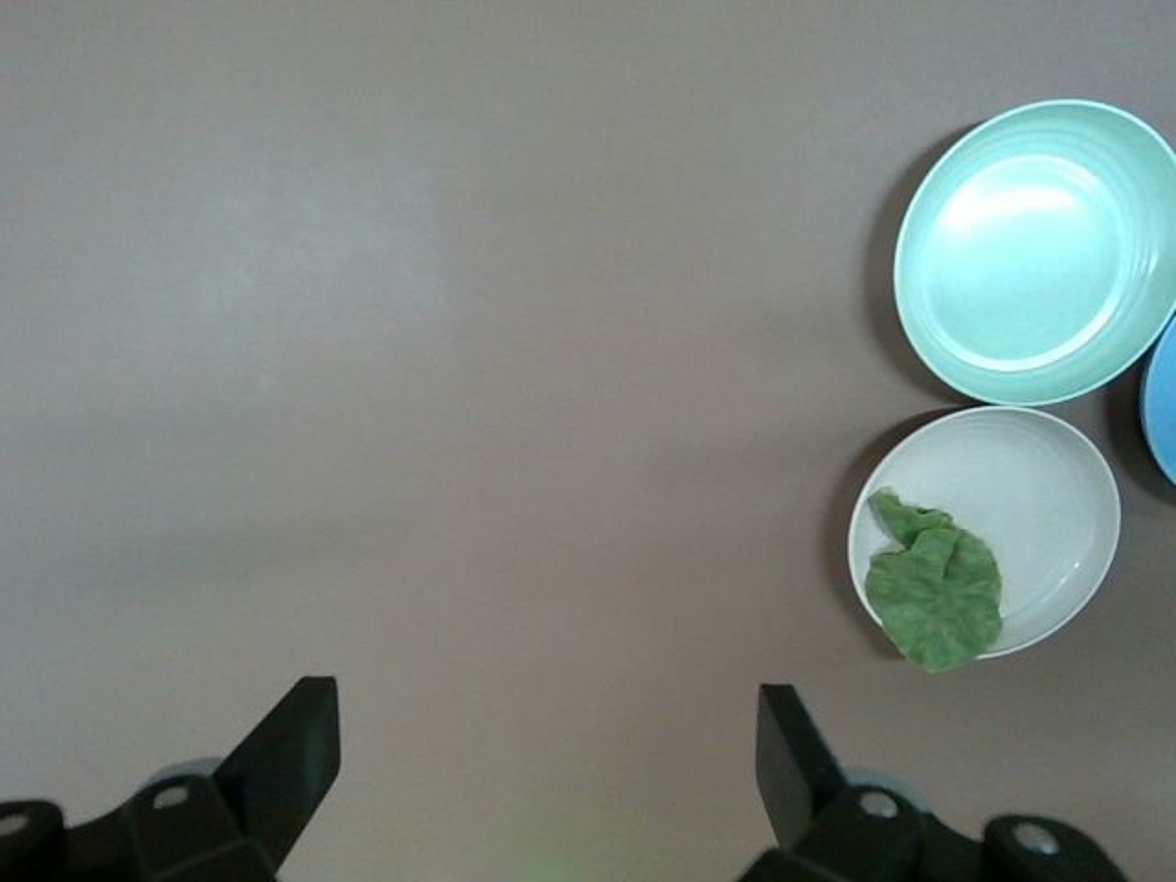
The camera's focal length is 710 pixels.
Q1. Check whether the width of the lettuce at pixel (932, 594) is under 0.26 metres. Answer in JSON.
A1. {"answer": true}

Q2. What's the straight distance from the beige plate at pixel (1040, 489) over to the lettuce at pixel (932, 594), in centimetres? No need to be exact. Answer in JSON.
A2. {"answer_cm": 11}

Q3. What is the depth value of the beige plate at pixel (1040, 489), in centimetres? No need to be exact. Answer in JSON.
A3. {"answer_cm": 53}

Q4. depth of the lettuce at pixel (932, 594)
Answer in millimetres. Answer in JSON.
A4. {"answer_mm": 537}

